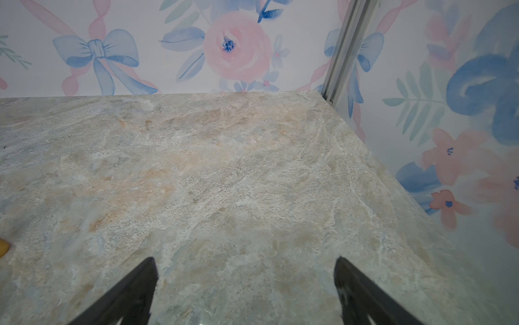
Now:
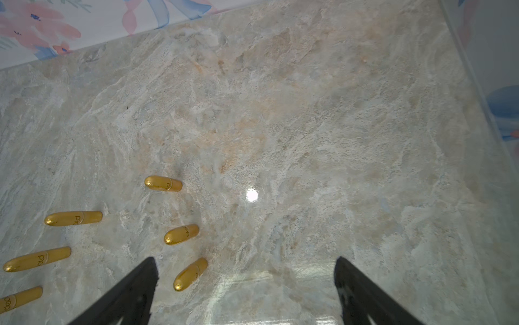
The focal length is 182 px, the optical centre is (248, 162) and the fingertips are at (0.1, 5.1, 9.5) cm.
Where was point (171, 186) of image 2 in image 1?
out of view
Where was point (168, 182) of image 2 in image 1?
out of view
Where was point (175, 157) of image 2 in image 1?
[27, 207]
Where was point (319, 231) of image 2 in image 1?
out of view
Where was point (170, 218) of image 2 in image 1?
out of view
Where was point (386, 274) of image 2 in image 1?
out of view
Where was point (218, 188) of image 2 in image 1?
[73, 255]
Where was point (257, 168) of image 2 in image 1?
[149, 226]
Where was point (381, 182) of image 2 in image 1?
[316, 247]
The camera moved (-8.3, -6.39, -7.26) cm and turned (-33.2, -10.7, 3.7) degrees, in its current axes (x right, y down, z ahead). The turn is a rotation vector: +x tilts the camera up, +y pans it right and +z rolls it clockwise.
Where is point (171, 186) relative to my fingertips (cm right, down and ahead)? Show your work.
Match in image 1: out of view, so can't triangulate
Estimated depth ≈ 27.6 cm
Right of the camera ≈ -11.6 cm
Down from the camera ≈ 3.3 cm
From the fingertips = (right, down, depth) − fingertips = (-11.6, 3.3, 27.6) − (0.1, 5.1, 9.5) = (-11.7, -1.8, 18.1) cm
If I closed now, would that point be between the fingertips? no
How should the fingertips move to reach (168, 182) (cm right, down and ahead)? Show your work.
Match in image 1: out of view, so can't triangulate
Estimated depth ≈ 26.6 cm
Right of the camera ≈ -11.7 cm
Down from the camera ≈ 2.6 cm
From the fingertips = (right, down, depth) − fingertips = (-11.7, 2.6, 26.6) − (0.1, 5.1, 9.5) = (-11.8, -2.5, 17.1) cm
If I closed now, would that point be between the fingertips? no
